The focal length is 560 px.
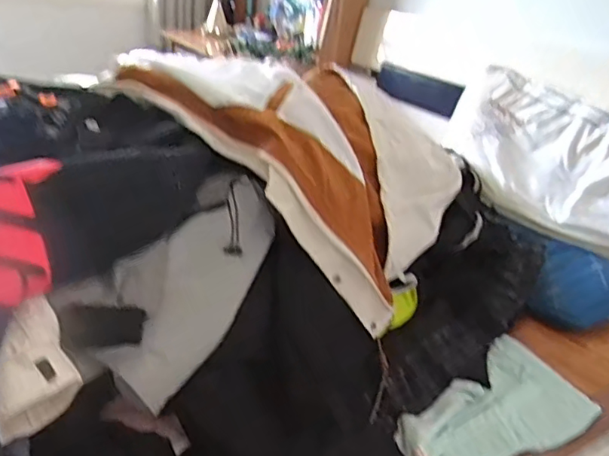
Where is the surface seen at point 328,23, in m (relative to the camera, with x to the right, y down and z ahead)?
(0.089, -0.770, 2.108)

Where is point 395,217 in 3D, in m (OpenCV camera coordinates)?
(0.136, -0.015, 0.837)

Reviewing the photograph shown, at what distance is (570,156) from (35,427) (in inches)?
50.52

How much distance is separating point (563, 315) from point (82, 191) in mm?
993

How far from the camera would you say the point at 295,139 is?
752 mm

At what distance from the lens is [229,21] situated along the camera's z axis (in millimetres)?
2599

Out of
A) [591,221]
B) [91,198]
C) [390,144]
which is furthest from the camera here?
[591,221]

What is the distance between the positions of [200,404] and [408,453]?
1.000 feet

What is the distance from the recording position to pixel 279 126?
743 mm

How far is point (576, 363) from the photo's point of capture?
1.073m

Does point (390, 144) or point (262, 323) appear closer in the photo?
point (262, 323)

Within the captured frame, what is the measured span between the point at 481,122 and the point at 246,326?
3.545 ft

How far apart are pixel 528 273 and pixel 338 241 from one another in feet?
2.125

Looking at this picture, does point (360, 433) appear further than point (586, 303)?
No

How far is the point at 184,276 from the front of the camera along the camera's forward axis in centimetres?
68.8

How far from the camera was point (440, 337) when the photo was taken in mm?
1015

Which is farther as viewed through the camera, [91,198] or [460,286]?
[460,286]

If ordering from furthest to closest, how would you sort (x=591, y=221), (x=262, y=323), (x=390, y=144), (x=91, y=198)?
1. (x=591, y=221)
2. (x=390, y=144)
3. (x=262, y=323)
4. (x=91, y=198)

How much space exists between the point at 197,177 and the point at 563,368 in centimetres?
78.0

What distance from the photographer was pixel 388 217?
2.729 ft

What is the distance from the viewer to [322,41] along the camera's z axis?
213.9cm

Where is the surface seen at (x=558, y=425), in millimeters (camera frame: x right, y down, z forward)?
(401, 312, 883)

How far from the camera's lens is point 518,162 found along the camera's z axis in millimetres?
1443
